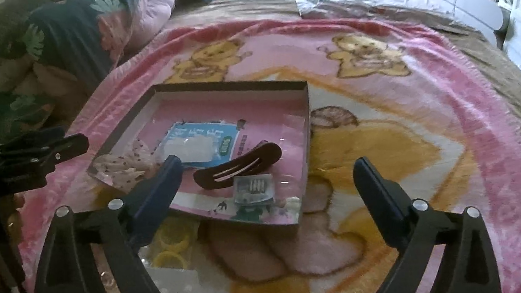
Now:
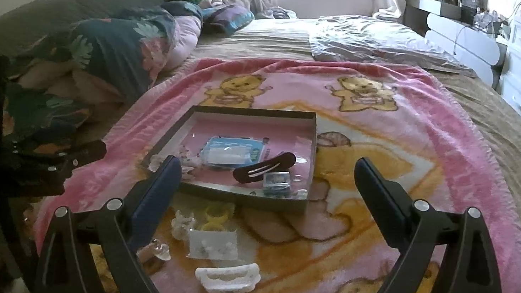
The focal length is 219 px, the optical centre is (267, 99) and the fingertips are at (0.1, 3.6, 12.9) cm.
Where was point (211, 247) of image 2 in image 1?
[167, 289]
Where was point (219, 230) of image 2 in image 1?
[176, 265]
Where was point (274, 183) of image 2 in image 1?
[249, 193]
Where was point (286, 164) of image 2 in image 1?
[268, 160]
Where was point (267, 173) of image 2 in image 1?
[239, 176]
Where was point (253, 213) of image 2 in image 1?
[224, 236]
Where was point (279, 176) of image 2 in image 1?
[256, 182]
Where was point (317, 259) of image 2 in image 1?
out of view
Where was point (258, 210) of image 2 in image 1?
[232, 231]
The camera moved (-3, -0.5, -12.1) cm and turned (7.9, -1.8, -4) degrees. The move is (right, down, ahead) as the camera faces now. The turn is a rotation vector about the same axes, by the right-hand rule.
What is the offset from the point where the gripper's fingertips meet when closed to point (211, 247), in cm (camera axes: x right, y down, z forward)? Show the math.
Match in image 1: (167, 289)
Lens distortion: too large to triangulate
Estimated depth ≈ 22.6 cm
Right of the camera ≈ -7.1 cm
Down from the camera ≈ 19.0 cm
From the fingertips = (right, down, depth) − fingertips = (-7.1, 19.0, 22.6) − (0.1, 3.6, 12.9) = (-7.2, 15.4, 9.7) cm
Between the fingers? no
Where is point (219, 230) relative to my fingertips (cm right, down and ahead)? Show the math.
Match in image 1: (176, 265)
Lens distortion: too large to triangulate
Estimated depth ≈ 26.0 cm
Right of the camera ≈ -6.6 cm
Down from the camera ≈ 18.4 cm
From the fingertips = (right, down, depth) − fingertips = (-6.6, 18.4, 26.0) − (0.1, 3.6, 12.9) = (-6.7, 14.8, 13.1) cm
Between the fingers? no
